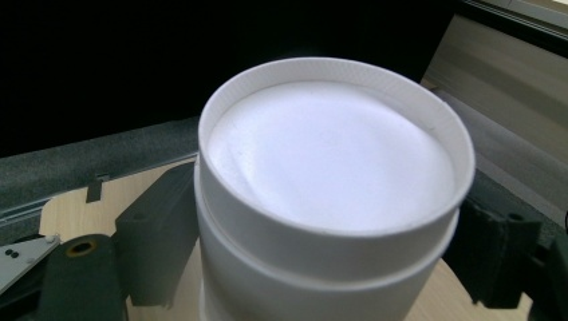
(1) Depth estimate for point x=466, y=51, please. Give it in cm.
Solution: 133 cm.
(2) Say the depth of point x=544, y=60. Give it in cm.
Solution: Looks like 110 cm.
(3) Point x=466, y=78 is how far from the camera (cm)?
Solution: 136 cm from the camera.
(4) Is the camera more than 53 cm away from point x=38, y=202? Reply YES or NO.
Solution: YES
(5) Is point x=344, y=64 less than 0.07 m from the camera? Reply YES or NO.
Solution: NO
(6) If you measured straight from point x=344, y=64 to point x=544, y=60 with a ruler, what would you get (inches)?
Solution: Looks like 56 in.
